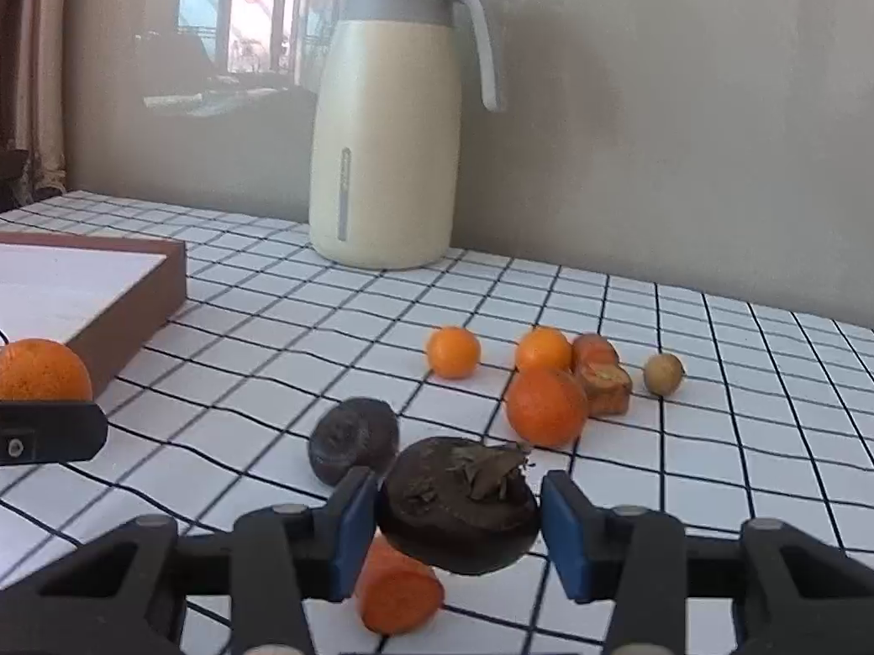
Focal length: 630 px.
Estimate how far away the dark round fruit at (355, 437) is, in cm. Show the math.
Real size ≈ 4.2 cm
Opposite edges: (309, 451), (397, 426)
Apparent size = √((397 − 309)² + (451 − 426)²) = 91 px
Distance = focal length × real size / apparent size = 630 × 4.2 / 91 = 29.1 cm
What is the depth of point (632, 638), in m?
0.061
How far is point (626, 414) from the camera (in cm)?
35.8
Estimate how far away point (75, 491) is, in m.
0.239
